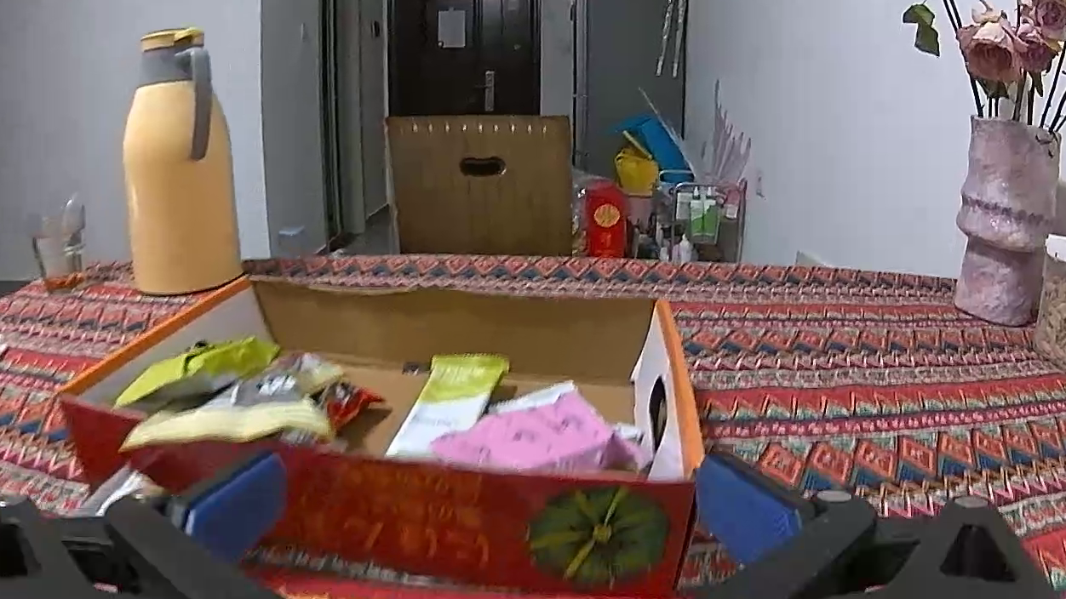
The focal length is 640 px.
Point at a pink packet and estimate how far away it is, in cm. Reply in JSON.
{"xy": [564, 435], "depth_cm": 31.5}
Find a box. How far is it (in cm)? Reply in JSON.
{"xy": [403, 516], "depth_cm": 25.6}
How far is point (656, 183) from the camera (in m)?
2.377
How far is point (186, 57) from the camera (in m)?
0.611
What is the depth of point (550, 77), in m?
4.642
